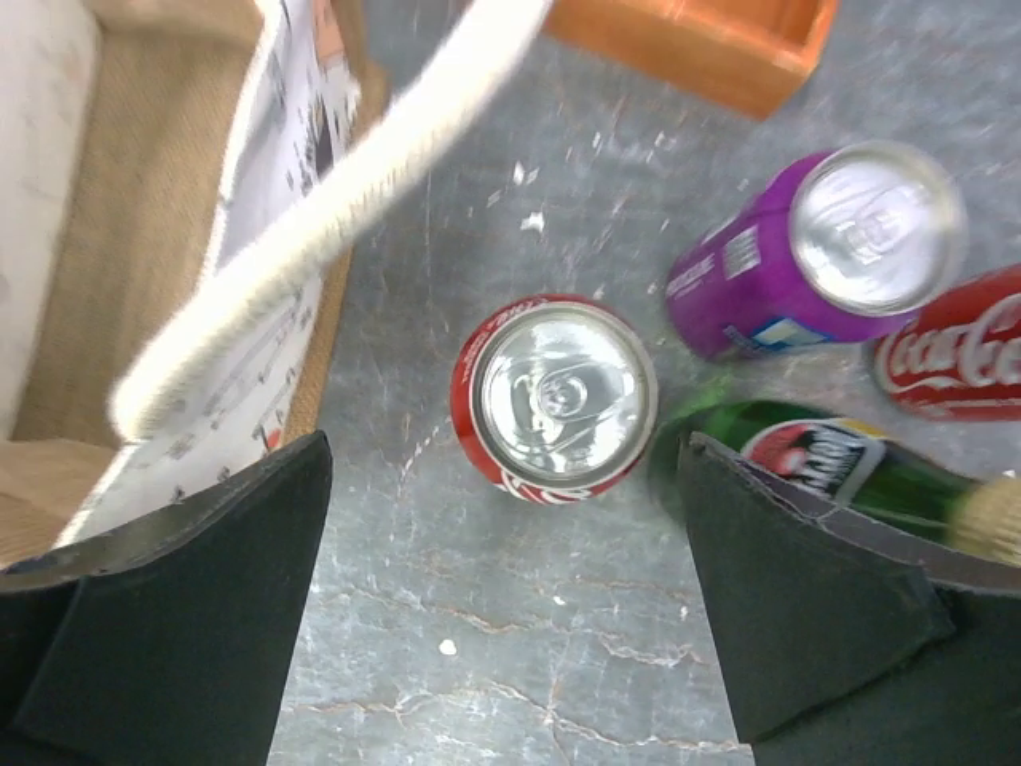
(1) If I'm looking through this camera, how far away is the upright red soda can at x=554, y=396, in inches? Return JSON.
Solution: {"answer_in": 7.0}
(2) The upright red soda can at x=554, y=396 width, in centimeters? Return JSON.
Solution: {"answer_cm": 6.1}
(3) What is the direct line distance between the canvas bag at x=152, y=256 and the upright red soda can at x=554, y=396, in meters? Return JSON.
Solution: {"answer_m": 0.213}
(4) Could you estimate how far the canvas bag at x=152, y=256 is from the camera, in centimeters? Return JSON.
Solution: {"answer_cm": 28.1}
